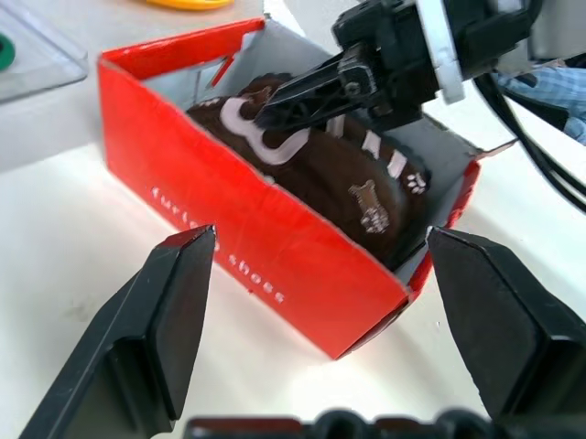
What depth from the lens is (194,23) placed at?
0.40 meters

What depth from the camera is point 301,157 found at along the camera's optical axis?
0.705ft

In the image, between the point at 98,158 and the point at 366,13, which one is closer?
the point at 366,13

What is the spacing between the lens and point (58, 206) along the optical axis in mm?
212

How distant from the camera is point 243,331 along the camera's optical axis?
0.657 ft

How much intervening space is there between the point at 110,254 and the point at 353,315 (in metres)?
0.14

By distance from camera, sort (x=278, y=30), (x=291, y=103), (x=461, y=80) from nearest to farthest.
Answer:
(x=461, y=80) < (x=291, y=103) < (x=278, y=30)

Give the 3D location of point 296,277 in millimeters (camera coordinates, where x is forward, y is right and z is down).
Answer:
(188, 2, 29)

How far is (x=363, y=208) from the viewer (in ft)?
0.71

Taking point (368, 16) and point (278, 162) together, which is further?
point (278, 162)

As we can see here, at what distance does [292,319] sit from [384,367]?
6.2cm

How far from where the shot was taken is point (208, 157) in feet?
0.59

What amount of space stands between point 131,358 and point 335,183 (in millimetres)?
169

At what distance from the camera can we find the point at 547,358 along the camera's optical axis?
0.06m

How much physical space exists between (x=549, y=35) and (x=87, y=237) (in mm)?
250

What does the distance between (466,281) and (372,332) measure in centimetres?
10.2

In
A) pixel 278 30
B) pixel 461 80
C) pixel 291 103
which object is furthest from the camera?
pixel 278 30

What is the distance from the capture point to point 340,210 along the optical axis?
0.21 m

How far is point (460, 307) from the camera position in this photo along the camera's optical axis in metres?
0.09

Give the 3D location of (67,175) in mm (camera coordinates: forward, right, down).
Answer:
(227, -143, -29)

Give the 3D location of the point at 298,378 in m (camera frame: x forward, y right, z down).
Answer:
(0.194, 0.003, 0.085)

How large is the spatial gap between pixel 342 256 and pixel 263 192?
47mm

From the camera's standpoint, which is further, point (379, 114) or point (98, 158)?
point (98, 158)
